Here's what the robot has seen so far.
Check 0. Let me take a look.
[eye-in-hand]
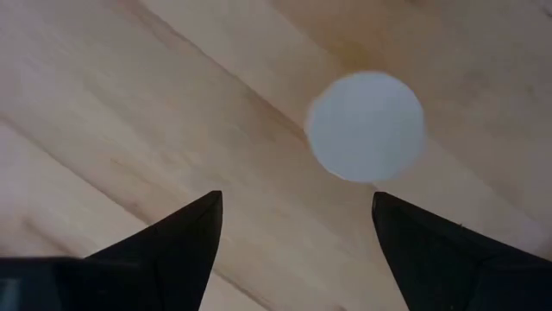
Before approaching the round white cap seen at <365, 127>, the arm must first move 0.025 m right and 0.028 m up.
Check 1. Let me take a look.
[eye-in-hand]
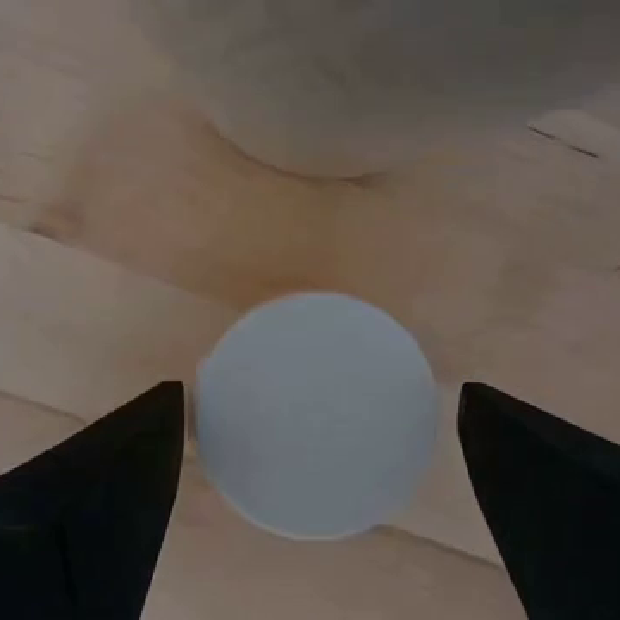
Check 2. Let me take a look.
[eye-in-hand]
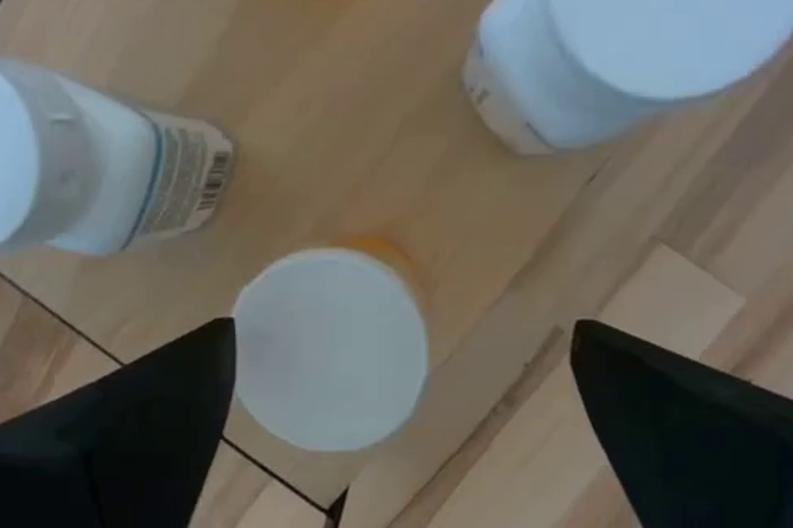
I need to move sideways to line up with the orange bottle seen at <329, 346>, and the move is 0.018 m left.
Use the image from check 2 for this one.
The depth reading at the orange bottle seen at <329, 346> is 0.109 m.
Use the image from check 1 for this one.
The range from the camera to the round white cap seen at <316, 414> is 0.097 m.
